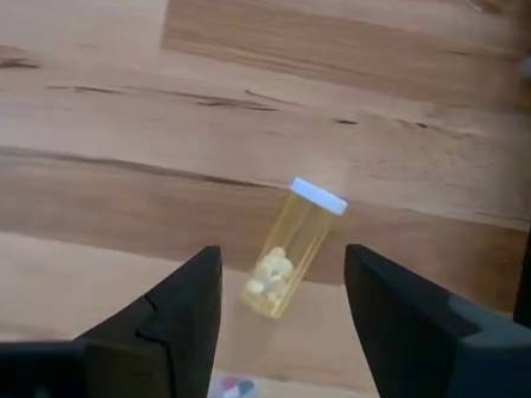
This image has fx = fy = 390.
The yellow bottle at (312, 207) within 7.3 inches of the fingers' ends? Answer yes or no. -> Yes.
